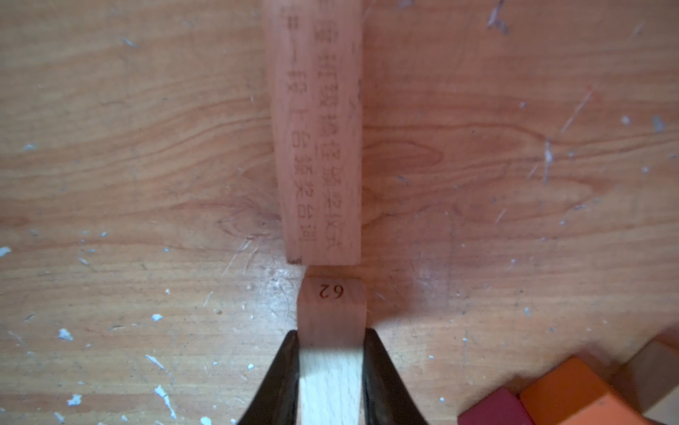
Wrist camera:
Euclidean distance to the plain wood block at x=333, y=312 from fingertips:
0.9 in
